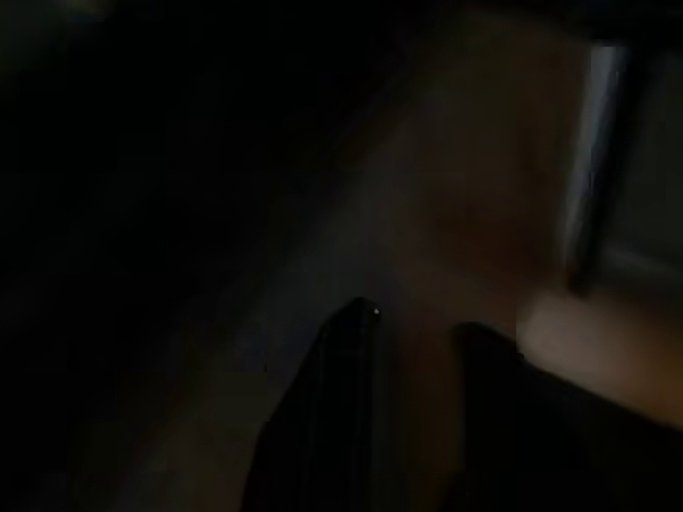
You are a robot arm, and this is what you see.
Could you tell me how far apart point x=368, y=180 and point x=256, y=295 really are in inches? Tell me briefly. Answer: Best guess: 3.2 inches.
I'm trying to tell which is farther from the camera, point x=532, y=255 or point x=532, y=384. Tell me briefly. Answer: My answer is point x=532, y=255.
Which lies at a shorter distance from the camera: point x=256, y=295 or point x=368, y=180? Tell me briefly. Answer: Going with point x=256, y=295.
So which is further, point x=399, y=144 or point x=674, y=405? Tell me briefly. Answer: That's point x=674, y=405.
How far away does point x=420, y=117 sit from the point where this was shot in inches? Tell me briefly. Answer: It's about 12.4 inches away.
